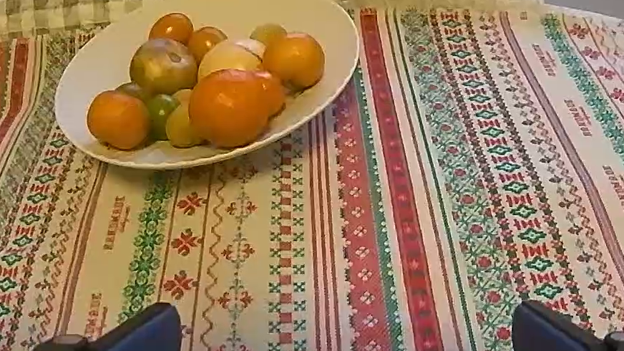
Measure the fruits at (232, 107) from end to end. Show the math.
True span: about 3.9 cm
Edge pixels: (189, 116), (267, 100)
Span in pixels = sqrt((267 - 189)^2 + (116 - 100)^2) = 80 px
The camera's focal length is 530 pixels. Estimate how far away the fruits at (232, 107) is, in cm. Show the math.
Distance = focal length * true span / span in pixels = 530 * 3.9 / 80 = 25.8 cm
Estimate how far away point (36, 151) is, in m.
0.322
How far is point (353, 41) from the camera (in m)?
0.319
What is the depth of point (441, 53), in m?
0.377
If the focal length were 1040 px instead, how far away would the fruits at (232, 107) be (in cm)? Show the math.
Distance = focal length * true span / span in pixels = 1040 * 3.9 / 80 = 50.7 cm
